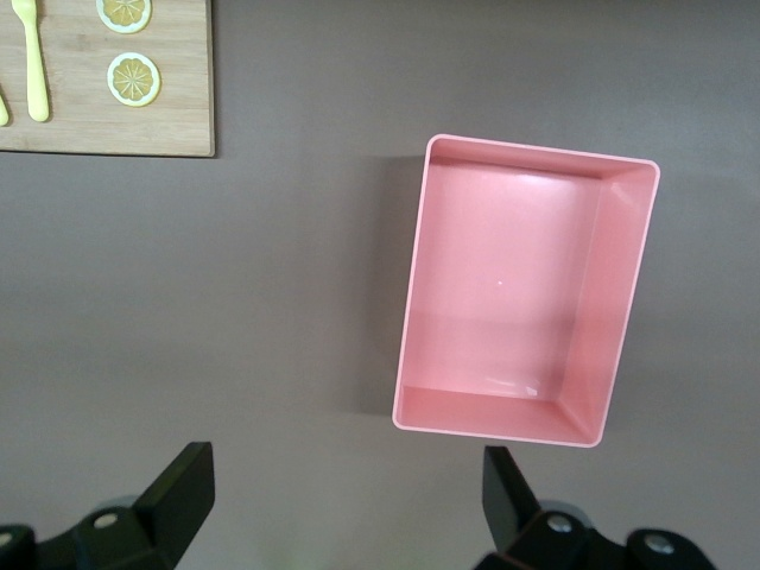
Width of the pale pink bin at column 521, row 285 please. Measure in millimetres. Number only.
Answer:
254
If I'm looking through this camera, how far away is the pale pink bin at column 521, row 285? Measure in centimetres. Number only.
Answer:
58.5
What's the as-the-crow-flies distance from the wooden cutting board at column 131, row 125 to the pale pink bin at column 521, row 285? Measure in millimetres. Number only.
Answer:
514
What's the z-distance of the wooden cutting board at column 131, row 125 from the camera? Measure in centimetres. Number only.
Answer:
54.0
